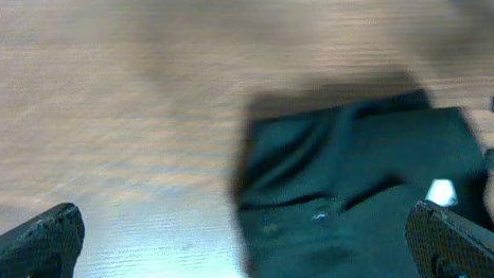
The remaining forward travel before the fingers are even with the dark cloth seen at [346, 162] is 19 centimetres.
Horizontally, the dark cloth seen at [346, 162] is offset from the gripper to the right.
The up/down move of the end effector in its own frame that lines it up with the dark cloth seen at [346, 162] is 12 centimetres down.
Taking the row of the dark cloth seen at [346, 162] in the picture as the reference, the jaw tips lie below it.
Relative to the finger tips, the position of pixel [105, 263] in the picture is lower.
